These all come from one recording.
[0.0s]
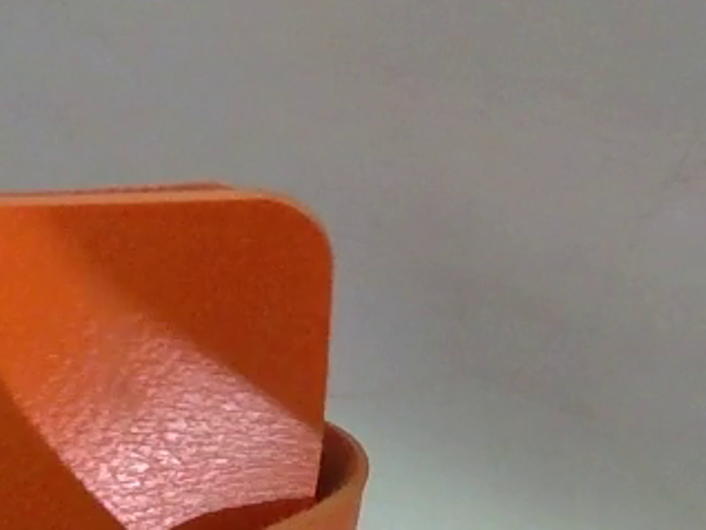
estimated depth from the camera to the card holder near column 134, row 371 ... 2.9in
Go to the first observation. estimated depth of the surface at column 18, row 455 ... 3.0in
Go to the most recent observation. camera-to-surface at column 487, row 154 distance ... 9.3in
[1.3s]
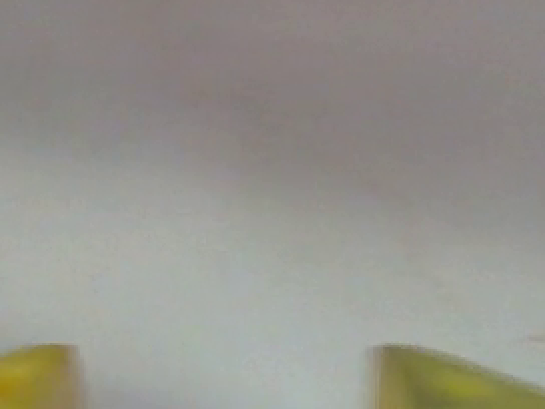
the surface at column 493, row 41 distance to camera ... 8.6in
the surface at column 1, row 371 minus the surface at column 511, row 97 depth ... -5.2in
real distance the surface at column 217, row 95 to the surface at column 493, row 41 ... 3.7in
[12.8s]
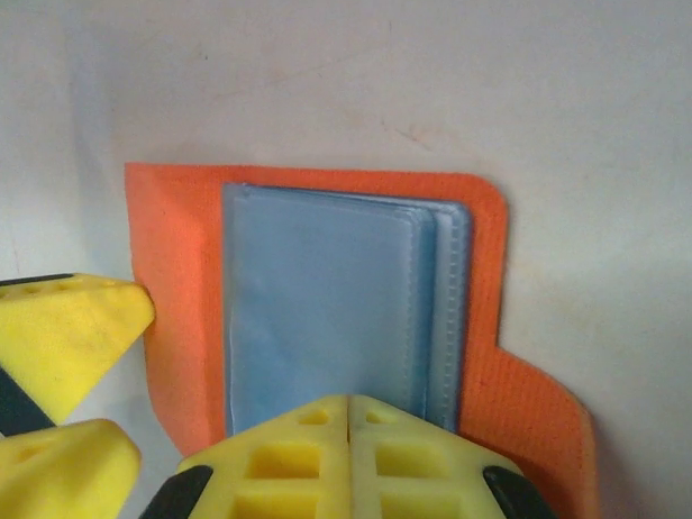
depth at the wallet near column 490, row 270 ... 3.0in
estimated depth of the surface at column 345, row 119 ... 3.8in
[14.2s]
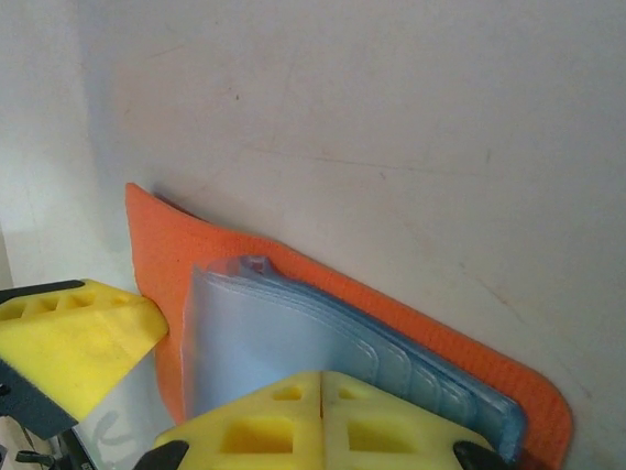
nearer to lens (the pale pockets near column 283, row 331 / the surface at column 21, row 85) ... The pale pockets near column 283, row 331
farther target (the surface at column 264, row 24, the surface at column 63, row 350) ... The surface at column 63, row 350
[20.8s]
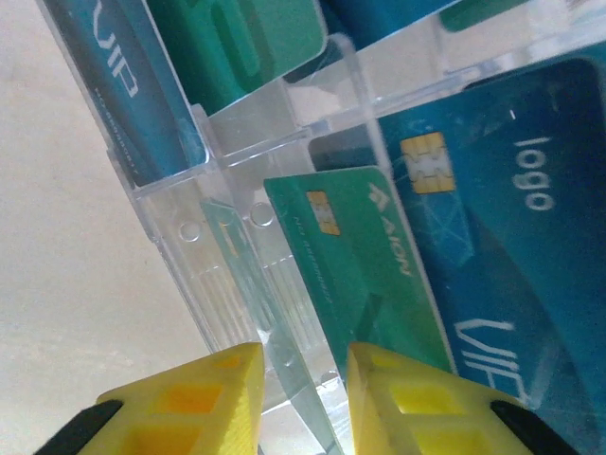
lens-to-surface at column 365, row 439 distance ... 2.9in
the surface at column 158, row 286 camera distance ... 5.2in
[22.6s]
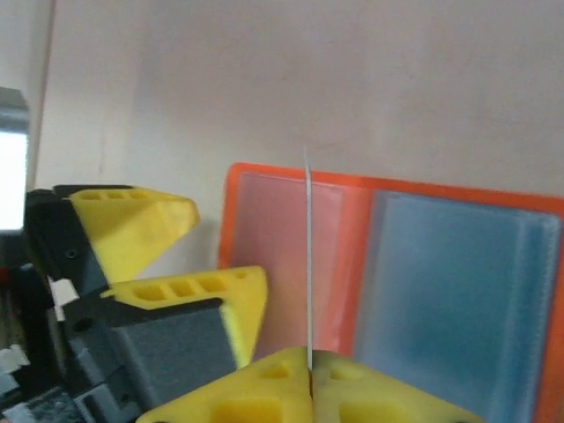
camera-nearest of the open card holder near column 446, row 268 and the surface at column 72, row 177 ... The open card holder near column 446, row 268
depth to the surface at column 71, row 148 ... 18.5in
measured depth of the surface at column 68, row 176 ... 18.5in
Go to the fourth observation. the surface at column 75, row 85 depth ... 8.1in
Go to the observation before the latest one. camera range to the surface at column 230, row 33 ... 2.8in
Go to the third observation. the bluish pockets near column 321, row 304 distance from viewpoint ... 3.8in
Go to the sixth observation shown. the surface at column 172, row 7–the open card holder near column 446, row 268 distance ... 10.5in
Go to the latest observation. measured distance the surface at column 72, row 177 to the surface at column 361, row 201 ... 14.4in
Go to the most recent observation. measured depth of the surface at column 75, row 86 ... 18.4in
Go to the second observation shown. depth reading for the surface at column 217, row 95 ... 10.5in
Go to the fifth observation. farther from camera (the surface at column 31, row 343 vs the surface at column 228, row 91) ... The surface at column 31, row 343
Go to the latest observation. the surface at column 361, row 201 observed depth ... 7.4in
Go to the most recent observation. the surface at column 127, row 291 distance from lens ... 6.2in
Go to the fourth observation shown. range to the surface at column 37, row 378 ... 6.3in
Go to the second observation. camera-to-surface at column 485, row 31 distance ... 8.7in
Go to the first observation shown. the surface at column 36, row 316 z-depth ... 2.8in
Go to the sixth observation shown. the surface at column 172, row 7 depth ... 12.6in
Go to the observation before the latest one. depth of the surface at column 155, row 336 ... 5.3in
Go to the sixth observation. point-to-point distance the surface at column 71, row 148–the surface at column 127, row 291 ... 14.2in
